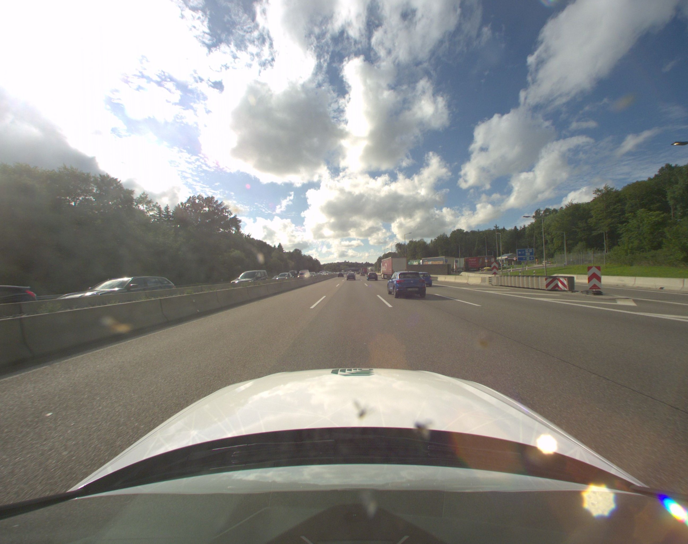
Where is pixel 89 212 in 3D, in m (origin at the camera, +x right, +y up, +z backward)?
(-41.73, 9.14, -41.44)

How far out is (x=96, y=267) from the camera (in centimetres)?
3787

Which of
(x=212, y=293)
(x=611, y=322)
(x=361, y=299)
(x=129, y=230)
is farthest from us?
(x=129, y=230)

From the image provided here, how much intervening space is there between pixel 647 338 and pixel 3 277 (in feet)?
151

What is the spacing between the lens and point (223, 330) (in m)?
7.19

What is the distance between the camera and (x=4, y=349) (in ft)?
15.1

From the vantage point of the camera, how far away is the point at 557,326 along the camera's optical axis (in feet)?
22.1

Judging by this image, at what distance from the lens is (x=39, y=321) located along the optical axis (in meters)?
5.20

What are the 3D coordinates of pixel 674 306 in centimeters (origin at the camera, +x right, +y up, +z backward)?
(1197, -131, -947)

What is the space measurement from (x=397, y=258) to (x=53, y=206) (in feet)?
169

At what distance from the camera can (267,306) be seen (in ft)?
41.0

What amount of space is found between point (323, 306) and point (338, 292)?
7848mm

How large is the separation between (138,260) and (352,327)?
57944 millimetres

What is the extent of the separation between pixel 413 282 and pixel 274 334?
8.52 meters

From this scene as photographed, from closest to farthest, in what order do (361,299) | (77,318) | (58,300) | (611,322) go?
(77,318), (58,300), (611,322), (361,299)

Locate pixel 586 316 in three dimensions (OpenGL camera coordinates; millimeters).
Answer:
(7337, -1407, -7941)

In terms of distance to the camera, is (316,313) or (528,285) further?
(528,285)

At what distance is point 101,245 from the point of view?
4170 cm

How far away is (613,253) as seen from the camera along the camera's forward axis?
1656 inches

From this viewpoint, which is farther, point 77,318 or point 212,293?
point 212,293

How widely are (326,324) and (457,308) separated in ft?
18.6

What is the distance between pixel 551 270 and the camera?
138ft

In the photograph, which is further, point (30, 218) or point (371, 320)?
point (30, 218)
